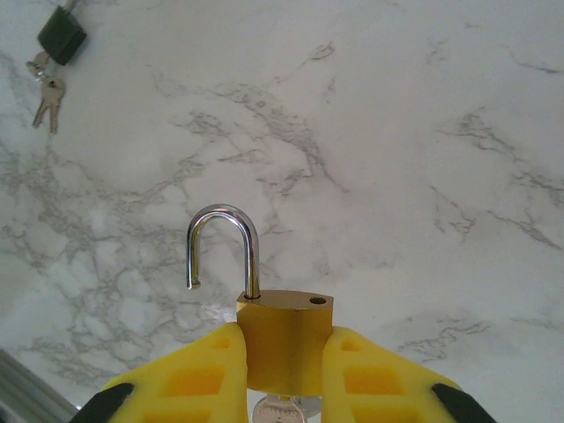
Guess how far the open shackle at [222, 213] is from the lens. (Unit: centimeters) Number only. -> 11.3
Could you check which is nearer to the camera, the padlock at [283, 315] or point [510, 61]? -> padlock at [283, 315]
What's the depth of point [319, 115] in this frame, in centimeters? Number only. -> 19.2
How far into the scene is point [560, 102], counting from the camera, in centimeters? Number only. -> 15.8
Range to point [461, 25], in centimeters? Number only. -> 17.1
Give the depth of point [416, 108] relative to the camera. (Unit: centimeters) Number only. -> 17.6
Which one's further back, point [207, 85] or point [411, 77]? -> point [207, 85]
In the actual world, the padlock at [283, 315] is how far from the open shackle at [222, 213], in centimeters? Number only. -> 4.2
